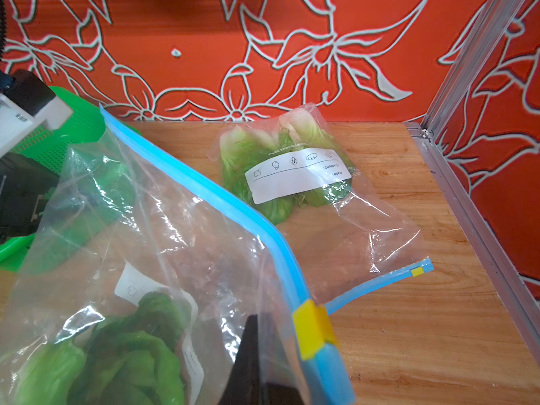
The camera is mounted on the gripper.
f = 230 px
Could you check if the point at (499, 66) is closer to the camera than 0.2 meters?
No.

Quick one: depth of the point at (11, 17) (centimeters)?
42 centimeters from the camera.

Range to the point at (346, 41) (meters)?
Estimated at 0.46 meters.

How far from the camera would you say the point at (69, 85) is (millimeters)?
521 millimeters.

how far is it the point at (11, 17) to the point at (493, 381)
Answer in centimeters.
About 93 centimeters, straight-line.

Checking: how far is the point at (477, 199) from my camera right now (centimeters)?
42 centimeters or so.

